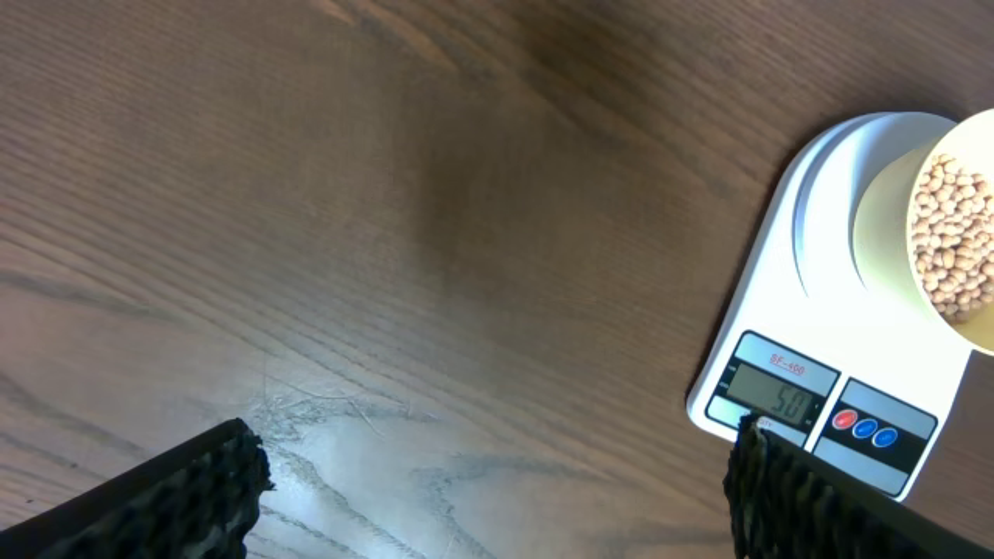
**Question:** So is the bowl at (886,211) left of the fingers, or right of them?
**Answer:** right

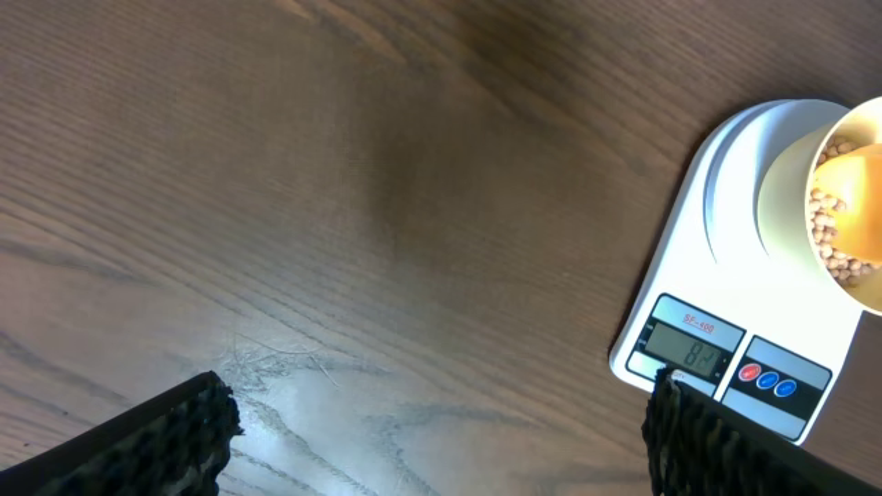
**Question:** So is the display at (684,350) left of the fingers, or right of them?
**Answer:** right

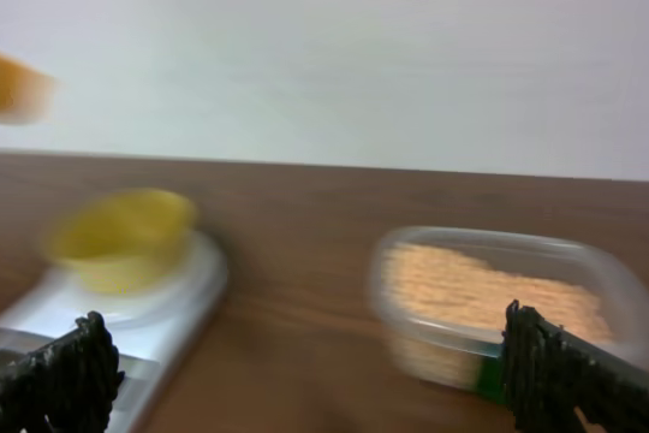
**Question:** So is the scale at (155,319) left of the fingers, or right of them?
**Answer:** left

